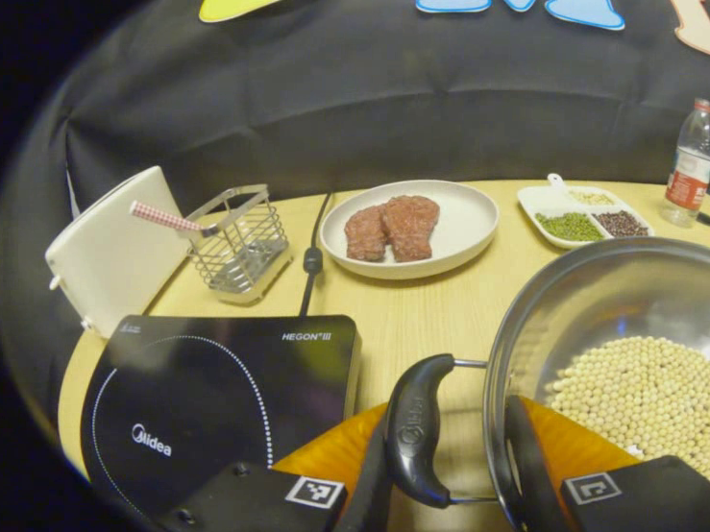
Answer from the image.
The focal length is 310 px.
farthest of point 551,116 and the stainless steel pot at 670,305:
point 551,116
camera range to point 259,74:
8.3 inches
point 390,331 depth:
5.0 inches
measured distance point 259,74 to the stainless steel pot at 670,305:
13.0 inches
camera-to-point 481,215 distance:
7.2 inches
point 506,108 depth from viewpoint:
7.8 inches
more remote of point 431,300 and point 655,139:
point 655,139
